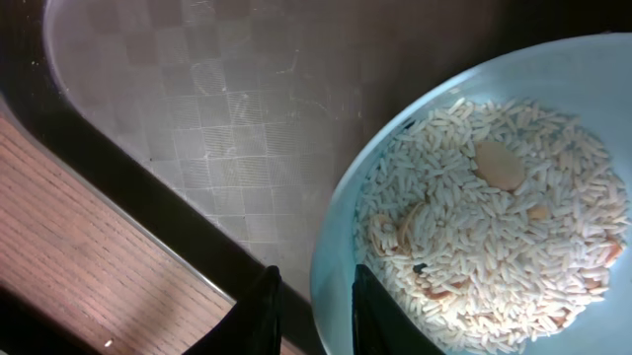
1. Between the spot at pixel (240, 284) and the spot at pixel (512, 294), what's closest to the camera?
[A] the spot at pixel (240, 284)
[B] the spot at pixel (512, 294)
[B]
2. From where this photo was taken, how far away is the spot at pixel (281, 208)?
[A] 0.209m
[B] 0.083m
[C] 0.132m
[C]
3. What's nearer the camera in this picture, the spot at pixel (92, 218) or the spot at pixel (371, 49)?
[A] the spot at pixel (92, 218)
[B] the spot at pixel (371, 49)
[B]
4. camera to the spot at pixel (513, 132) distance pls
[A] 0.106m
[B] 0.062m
[A]
